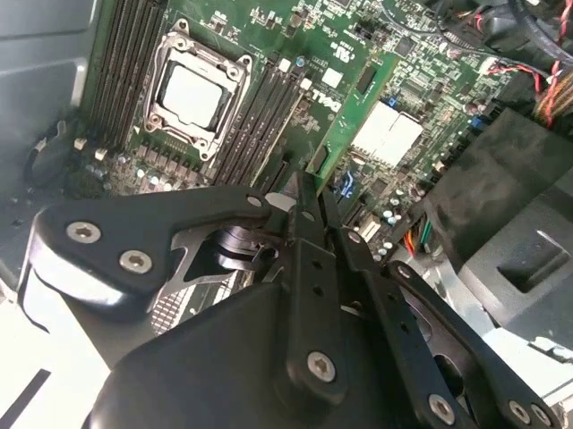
How far off is point [391, 255] from whoever took this picture?
Answer: Around 0.359 m.
Say the depth of point [273, 49].
Answer: Around 0.279 m.
Give me the range from the camera to point [450, 210].
Answer: Around 0.259 m.
depth from camera for point [521, 169]
Answer: Around 0.215 m.
From the camera, how far is point [123, 338]?
Answer: Around 0.071 m.
Straight-line distance, point [391, 255] to point [273, 49]?
Answer: Around 0.223 m.
